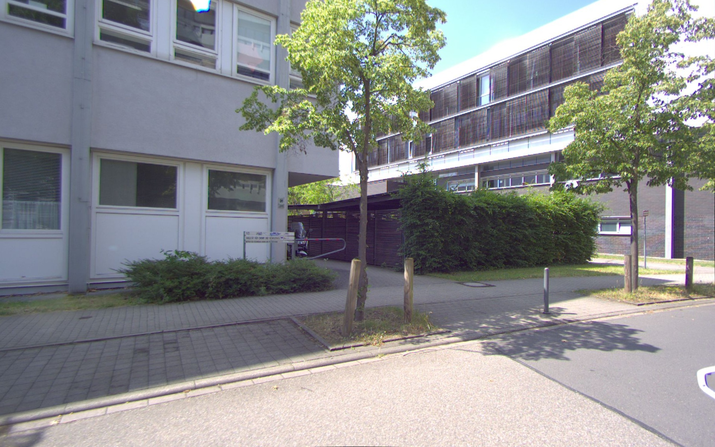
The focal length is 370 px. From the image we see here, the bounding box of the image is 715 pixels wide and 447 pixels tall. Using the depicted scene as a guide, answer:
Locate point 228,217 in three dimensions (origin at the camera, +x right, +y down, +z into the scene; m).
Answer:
(-3.62, -0.22, 10.05)

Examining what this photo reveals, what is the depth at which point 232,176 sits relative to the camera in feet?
34.4

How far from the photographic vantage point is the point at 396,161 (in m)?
42.8

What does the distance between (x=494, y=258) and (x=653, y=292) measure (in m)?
5.42

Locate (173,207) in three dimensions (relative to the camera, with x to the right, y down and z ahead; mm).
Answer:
(-4726, -457, 9290)

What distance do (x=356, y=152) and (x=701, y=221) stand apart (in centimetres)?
2623

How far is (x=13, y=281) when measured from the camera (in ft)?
24.9

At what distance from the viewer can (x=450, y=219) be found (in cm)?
1210

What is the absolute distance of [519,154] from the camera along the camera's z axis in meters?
30.8

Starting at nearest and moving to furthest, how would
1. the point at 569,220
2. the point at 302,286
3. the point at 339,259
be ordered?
the point at 302,286
the point at 339,259
the point at 569,220

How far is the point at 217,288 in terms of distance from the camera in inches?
288

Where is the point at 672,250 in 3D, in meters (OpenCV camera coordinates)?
(19.70, 1.48, 23.12)

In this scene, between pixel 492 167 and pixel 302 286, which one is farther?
pixel 492 167

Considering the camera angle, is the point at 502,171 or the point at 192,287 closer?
the point at 192,287

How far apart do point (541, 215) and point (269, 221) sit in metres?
11.3

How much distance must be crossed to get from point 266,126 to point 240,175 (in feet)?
21.1

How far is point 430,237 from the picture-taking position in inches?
459

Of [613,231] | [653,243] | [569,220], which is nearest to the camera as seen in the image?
[569,220]

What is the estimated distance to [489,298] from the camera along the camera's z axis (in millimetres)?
7759

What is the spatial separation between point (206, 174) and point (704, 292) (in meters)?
12.8

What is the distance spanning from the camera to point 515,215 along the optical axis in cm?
1434

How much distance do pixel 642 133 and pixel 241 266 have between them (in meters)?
10.8

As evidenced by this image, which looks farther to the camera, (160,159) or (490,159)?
(490,159)
